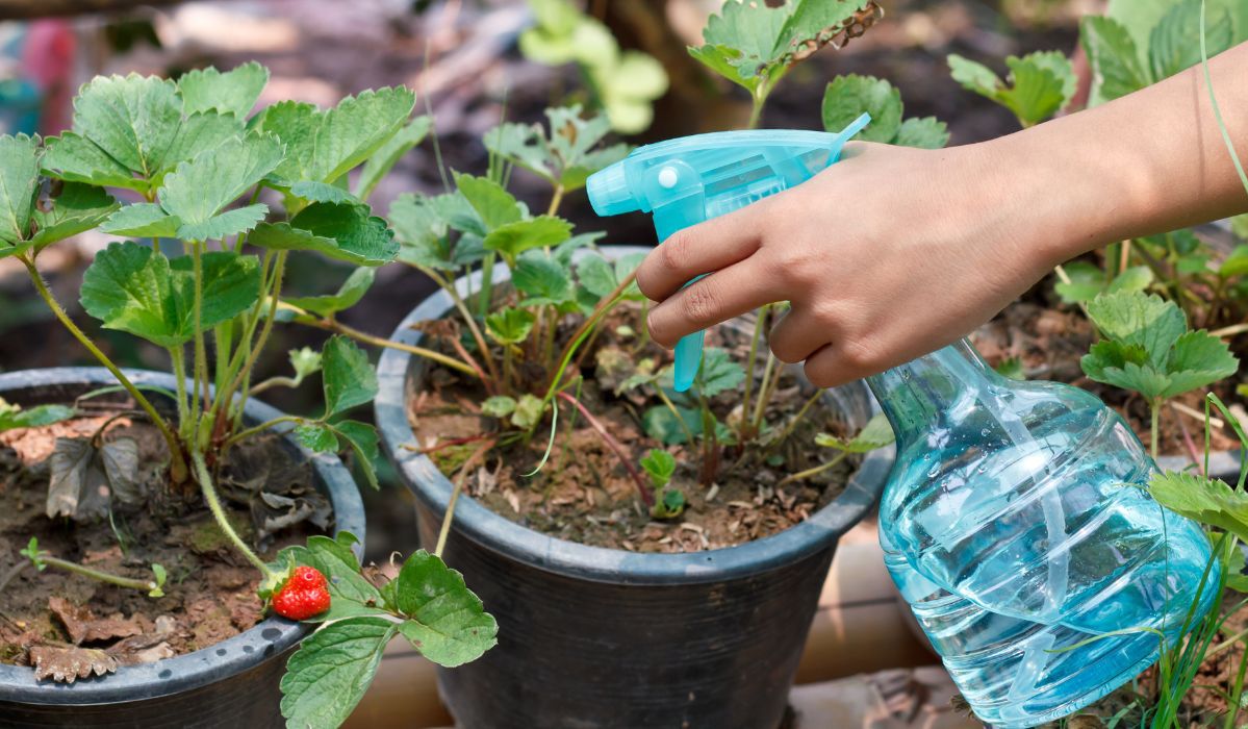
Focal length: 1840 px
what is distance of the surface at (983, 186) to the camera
60.4cm
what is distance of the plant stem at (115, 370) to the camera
69.4cm
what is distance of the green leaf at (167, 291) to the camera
69.0cm
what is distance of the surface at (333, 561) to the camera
67.3cm
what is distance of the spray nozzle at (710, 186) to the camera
64.6cm
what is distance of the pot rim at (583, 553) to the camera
70.7cm
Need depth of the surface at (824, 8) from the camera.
69.6cm
